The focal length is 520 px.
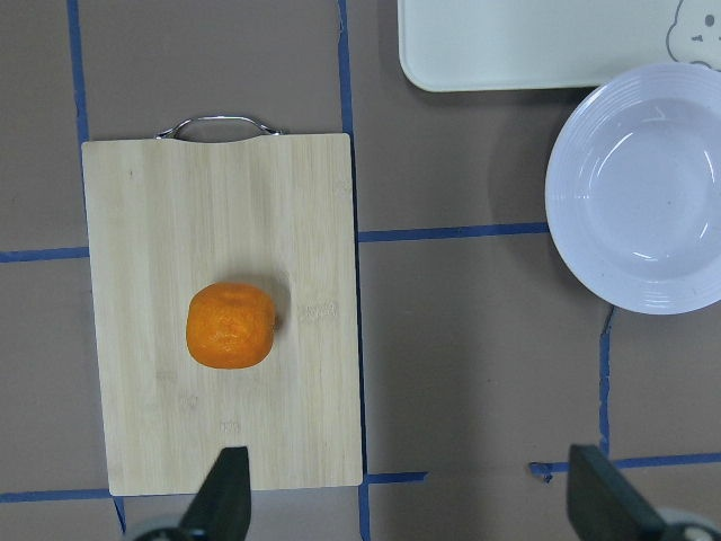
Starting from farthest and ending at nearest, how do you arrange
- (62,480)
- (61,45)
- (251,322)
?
(62,480)
(61,45)
(251,322)

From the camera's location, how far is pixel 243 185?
46.6 cm

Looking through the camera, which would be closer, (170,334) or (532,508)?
(170,334)

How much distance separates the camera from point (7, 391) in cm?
48.9

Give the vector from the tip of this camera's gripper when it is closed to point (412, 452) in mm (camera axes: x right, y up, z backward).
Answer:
(35, -121, -350)

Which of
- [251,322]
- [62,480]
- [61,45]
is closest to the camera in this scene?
[251,322]

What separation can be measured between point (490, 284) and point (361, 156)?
0.172 meters

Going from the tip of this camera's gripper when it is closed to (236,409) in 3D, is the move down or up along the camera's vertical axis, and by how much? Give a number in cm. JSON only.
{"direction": "down", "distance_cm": 7.2}

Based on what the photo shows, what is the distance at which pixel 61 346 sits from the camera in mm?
487

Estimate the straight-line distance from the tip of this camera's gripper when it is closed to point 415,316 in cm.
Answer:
33.9

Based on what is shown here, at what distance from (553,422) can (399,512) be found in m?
0.177

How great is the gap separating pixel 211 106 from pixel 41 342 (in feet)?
0.890

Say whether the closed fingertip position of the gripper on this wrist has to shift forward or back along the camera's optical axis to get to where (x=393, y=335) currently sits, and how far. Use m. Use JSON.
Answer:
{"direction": "forward", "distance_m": 0.338}

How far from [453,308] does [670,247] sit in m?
0.214

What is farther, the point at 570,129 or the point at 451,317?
the point at 451,317

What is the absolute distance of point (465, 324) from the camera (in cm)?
50.0

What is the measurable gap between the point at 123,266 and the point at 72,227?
63 millimetres

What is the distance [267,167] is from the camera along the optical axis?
0.465 metres

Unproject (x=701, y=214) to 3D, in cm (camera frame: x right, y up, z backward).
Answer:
(31.8, 5.2, -49.2)

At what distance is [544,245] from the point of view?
495 millimetres

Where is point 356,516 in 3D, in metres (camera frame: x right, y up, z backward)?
(-0.009, -0.244, -0.515)

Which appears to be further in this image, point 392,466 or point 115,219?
point 392,466

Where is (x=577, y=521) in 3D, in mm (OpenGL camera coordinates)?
(57, -68, -140)

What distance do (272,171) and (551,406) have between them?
34.9 centimetres

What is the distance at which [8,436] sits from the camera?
493 mm

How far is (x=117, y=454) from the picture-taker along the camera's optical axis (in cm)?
48.5

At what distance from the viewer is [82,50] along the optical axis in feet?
1.525
